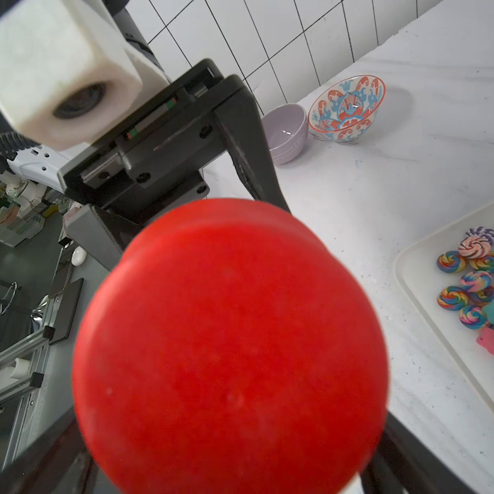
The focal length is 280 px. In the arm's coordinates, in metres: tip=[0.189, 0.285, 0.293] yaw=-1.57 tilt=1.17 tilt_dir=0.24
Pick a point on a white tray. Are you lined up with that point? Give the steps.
White tray: pixel (411, 274)
Where the gripper would land if lowered vertically: (228, 404)
Offset right in the picture ~ 0.109 m
Offset up in the picture ~ 0.163 m
Picture right, in the arm's axes = (cos(yaw), sin(yaw)) = (cos(-1.57), sin(-1.57)) = (0.001, -1.000)
Picture up, in the arm's axes = (-sin(yaw), cos(yaw)) = (1.000, 0.001)
Move = offset right * picture right + offset up * picture up = 0.109 * (0.001, -1.000) + 0.163 * (1.000, 0.001) = (0.163, -0.109) m
Goal = tip + move = (0.189, 0.285) + (0.163, -0.109) = (0.352, 0.176) m
Distance to move = sqrt(0.163**2 + (-0.109)**2) = 0.196 m
Lined up (within 0.02 m)? 0.196 >= 0.02, so no
